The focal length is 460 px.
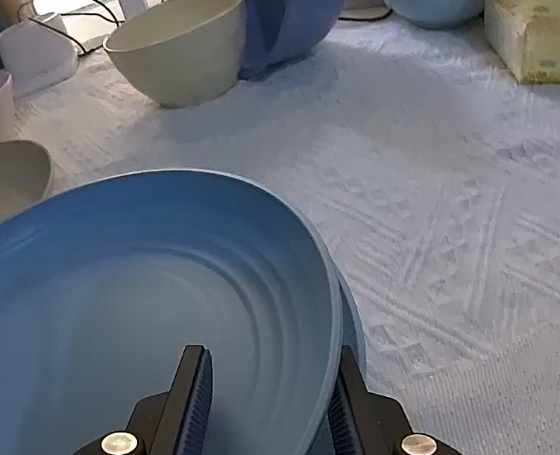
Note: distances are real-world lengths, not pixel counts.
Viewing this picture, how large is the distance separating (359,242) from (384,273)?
0.02 metres

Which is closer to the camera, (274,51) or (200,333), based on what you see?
(200,333)

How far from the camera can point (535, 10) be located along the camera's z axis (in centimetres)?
26.7

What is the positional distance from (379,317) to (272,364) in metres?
0.07

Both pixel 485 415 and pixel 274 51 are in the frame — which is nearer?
pixel 485 415

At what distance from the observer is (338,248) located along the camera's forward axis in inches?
8.41

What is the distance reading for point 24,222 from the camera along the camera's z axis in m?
0.19

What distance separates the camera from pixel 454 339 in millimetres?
167

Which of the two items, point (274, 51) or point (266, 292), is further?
point (274, 51)

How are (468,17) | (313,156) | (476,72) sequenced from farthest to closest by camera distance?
(468,17)
(476,72)
(313,156)

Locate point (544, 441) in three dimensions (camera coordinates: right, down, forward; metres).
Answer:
(0.094, 0.074, 0.129)

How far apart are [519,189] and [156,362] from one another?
19.4 centimetres

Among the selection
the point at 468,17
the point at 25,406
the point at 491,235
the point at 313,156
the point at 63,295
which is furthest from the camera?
the point at 468,17

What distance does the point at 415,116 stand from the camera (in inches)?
11.18

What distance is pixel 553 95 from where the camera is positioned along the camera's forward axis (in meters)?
0.28

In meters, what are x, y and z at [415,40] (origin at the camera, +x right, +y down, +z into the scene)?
(0.122, -0.167, 0.374)

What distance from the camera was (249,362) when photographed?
136 millimetres

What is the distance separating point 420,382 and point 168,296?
0.323 ft

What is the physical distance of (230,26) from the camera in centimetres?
30.9

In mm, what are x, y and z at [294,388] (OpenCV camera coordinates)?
(4, 45, 122)

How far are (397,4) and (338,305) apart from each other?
362 mm

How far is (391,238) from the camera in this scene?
0.21 m

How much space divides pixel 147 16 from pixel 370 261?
1.006 ft
